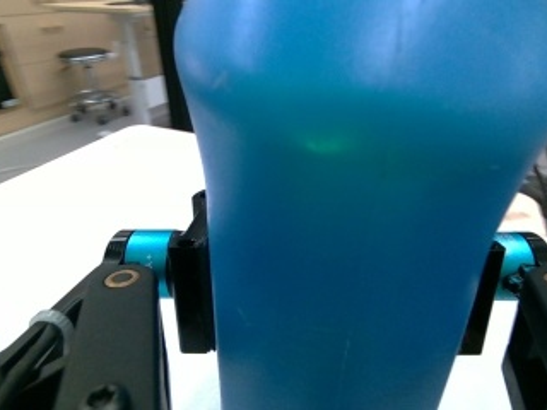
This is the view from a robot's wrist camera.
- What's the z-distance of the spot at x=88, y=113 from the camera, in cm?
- 252.7cm
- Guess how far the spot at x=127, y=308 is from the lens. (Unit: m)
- 0.061m
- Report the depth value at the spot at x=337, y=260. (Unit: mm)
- 55mm
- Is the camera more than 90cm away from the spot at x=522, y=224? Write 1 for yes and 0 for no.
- 0
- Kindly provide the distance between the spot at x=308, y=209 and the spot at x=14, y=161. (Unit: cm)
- 235.5cm
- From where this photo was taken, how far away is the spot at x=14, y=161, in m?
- 1.965m
